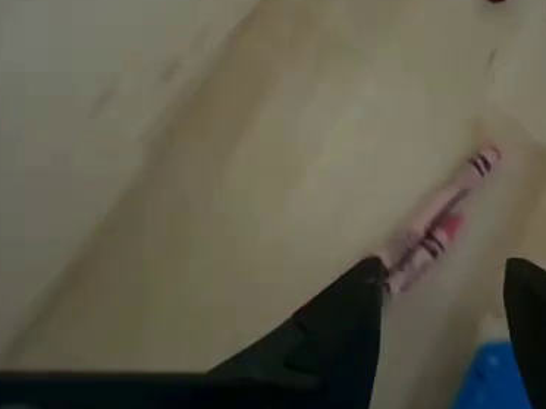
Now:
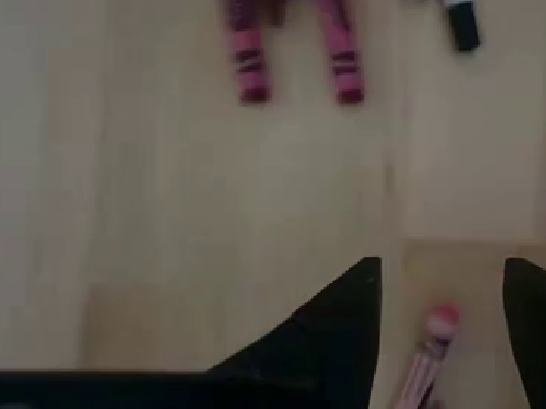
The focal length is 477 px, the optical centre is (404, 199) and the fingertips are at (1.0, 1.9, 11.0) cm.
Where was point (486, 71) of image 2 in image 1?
out of view
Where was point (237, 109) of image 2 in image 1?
out of view
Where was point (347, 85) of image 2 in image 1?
out of view
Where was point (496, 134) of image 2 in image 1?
out of view
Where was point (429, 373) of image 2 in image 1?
[471, 181]
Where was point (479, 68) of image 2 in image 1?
out of view
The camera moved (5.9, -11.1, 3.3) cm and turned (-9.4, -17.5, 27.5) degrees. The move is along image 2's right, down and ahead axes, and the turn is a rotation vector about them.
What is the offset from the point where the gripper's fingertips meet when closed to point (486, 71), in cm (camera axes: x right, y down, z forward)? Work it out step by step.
Match in image 1: out of view, so can't triangulate
Depth ≈ 14.7 cm
Right of the camera = (x - centre x) * depth / focal length = (486 - 404) * 14.7 / 477 = 2.5 cm
Down from the camera = (y - centre y) * depth / focal length = (71 - 199) * 14.7 / 477 = -3.9 cm
Offset = (right, down, depth) - fingertips = (2.5, -3.9, 14.7) - (1.0, 1.9, 11.0) = (1.5, -5.8, 3.7) cm
Is that point where the fingertips would close? no
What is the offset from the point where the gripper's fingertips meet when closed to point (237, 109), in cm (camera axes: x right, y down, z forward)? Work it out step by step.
Match in image 1: out of view, so can't triangulate
Depth ≈ 14.1 cm
Right of the camera = (x - centre x) * depth / focal length = (237 - 404) * 14.1 / 477 = -4.9 cm
Down from the camera = (y - centre y) * depth / focal length = (109 - 199) * 14.1 / 477 = -2.7 cm
Offset = (right, down, depth) - fingertips = (-4.9, -2.7, 14.1) - (1.0, 1.9, 11.0) = (-5.9, -4.6, 3.1) cm
Is that point where the fingertips would close? no
